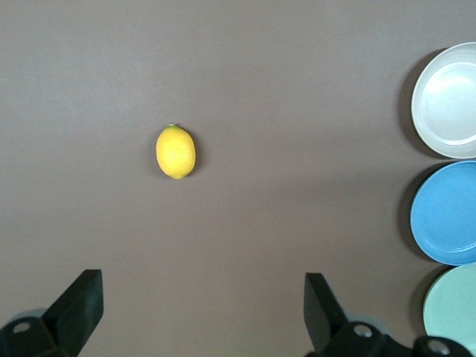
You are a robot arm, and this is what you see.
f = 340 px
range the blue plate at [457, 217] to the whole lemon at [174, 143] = 512 mm
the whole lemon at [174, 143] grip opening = 62 mm
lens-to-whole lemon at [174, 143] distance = 528 mm
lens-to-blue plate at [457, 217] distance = 602 mm
